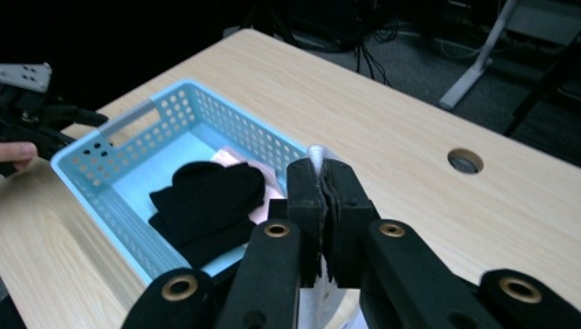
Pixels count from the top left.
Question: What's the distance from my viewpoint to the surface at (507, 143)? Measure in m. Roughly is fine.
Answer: 0.45 m

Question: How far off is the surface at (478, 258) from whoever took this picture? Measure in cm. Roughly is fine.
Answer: 35 cm

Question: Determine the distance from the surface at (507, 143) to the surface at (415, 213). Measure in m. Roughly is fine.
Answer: 0.20 m

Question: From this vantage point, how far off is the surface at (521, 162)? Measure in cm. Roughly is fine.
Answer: 43 cm

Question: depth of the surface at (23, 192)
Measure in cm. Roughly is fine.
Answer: 43 cm

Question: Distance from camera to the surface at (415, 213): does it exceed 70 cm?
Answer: No

